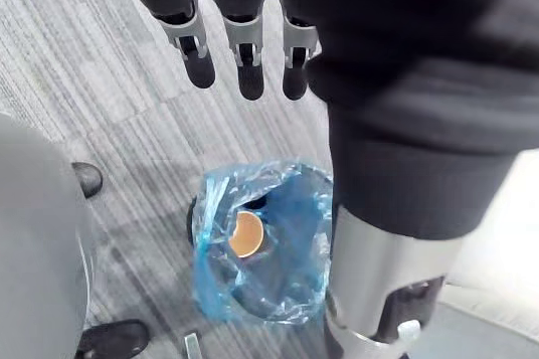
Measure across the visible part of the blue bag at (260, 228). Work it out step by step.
Physical size ≈ 19.9 cm
Edges: (258, 323), (262, 164)
Apparent size = √((262 − 258)² + (323 − 164)²) = 159 px
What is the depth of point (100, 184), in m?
0.521
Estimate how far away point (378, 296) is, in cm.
7.7
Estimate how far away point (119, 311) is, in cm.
52.4
